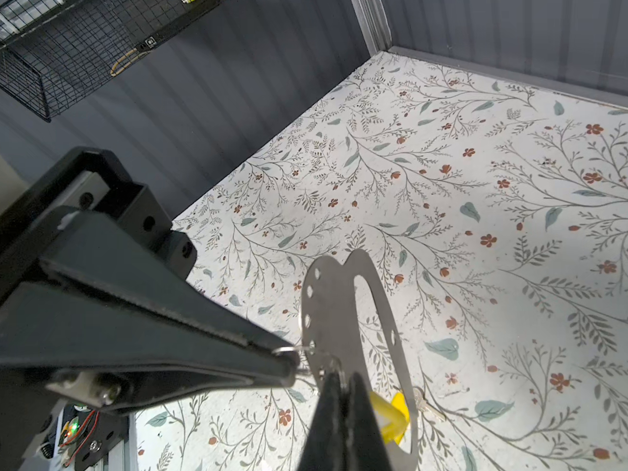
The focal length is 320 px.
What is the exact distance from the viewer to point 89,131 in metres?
0.623

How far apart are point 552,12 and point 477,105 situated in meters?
0.144

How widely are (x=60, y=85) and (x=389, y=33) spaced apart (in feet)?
2.159

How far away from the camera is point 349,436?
7.3cm

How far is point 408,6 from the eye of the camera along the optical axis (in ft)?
2.039

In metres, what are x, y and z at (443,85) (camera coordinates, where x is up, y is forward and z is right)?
(0.254, 0.542, 0.233)

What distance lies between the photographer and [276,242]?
52.4 centimetres

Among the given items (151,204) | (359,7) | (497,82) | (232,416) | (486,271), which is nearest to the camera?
(151,204)

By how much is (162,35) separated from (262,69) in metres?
0.257

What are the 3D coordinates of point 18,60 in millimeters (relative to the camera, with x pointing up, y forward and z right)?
(247, 508, -436)

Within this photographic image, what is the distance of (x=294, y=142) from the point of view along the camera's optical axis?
66.8cm

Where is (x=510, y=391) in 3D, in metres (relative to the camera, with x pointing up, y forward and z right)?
(-0.126, 0.275, 0.170)

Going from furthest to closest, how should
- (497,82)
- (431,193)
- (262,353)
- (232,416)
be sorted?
1. (497,82)
2. (431,193)
3. (232,416)
4. (262,353)

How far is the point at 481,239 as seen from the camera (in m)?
0.358

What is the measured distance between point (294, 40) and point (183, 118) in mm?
285

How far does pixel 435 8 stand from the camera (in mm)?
568

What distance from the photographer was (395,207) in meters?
0.446

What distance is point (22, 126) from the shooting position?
1.914 feet

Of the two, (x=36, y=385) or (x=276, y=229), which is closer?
(x=36, y=385)

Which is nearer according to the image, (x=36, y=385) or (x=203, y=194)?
(x=36, y=385)

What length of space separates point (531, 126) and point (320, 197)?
324 mm

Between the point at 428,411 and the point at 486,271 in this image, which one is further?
the point at 486,271

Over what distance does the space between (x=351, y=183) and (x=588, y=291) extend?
33.3cm
